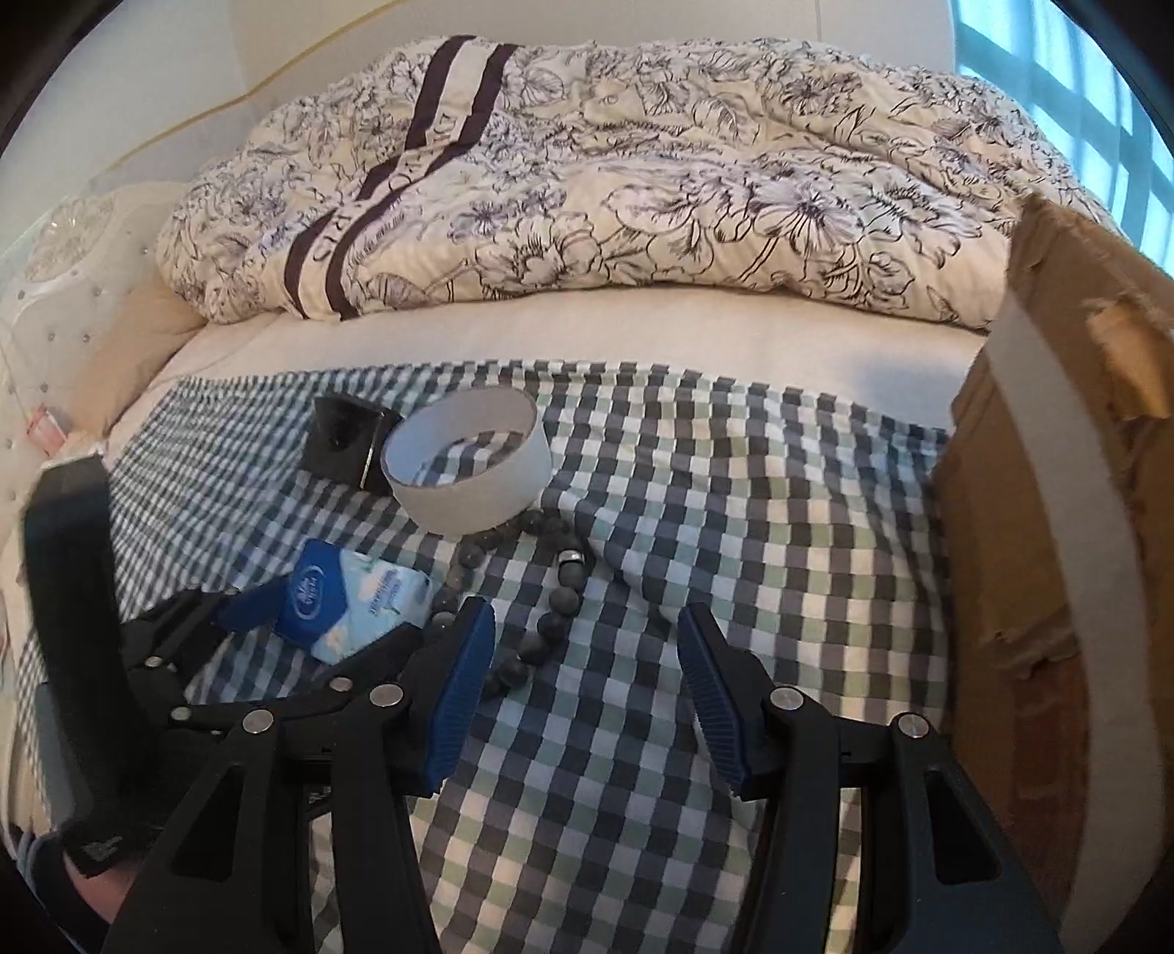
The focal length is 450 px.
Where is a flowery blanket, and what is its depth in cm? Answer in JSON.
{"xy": [467, 166], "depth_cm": 46.2}
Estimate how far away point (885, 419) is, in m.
0.196
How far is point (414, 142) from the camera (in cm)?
49.5
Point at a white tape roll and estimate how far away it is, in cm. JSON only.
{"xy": [470, 505], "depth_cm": 19.0}
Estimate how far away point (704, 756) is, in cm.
13.4
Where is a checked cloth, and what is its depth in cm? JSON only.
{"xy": [585, 823], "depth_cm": 12.5}
